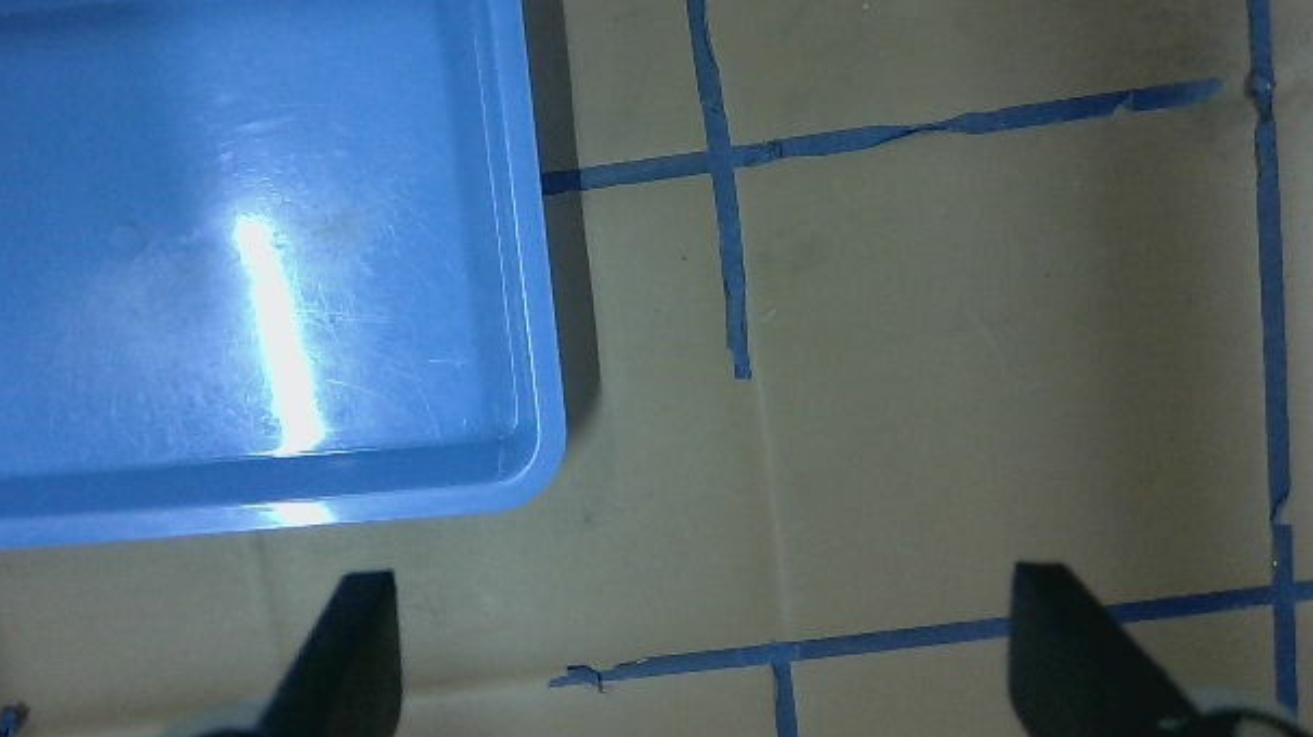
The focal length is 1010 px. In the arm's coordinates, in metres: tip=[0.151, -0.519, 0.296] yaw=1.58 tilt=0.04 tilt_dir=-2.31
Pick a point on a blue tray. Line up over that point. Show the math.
Blue tray: pixel (241, 291)
Going straight down, the gripper lands at: (674, 298)
Offset right in the picture ≈ -0.200 m
Offset up in the picture ≈ 0.008 m
Picture right, in the arm's axes = (cos(yaw), sin(yaw)) = (cos(1.58), sin(1.58)) = (-0.009, 1.000)
Picture up, in the arm's axes = (-sin(yaw), cos(yaw)) = (-1.000, -0.009)
Move = offset right · picture right + offset up · picture up = -0.200 · (-0.009, 1.000) + 0.008 · (-1.000, -0.009) = (-0.006, -0.200) m
Target = tip + move = (0.151, -0.519) + (-0.006, -0.200) = (0.145, -0.719) m
Length of the move = √((-0.006)² + (-0.200)²) = 0.200 m
Lined up to begin with (within 0.02 m)? 0.200 ≥ 0.02, so no
